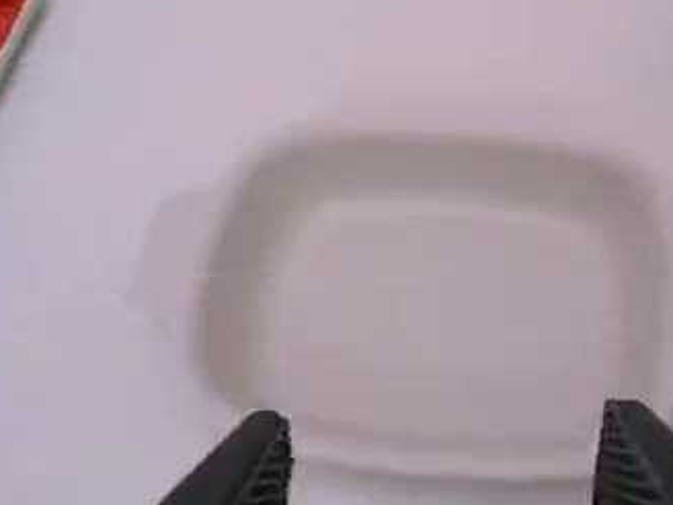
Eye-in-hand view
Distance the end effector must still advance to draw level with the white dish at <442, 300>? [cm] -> Close to 21.5 cm.
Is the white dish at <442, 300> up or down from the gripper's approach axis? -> It's down.
